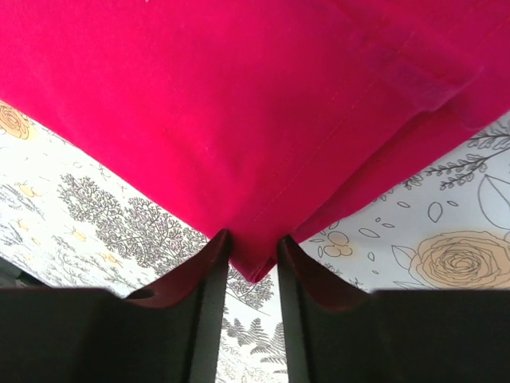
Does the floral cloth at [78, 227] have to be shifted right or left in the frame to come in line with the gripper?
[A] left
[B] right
[B] right
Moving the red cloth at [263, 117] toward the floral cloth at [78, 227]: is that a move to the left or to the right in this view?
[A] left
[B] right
[A] left
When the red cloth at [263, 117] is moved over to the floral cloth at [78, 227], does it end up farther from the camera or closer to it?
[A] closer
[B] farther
[B] farther
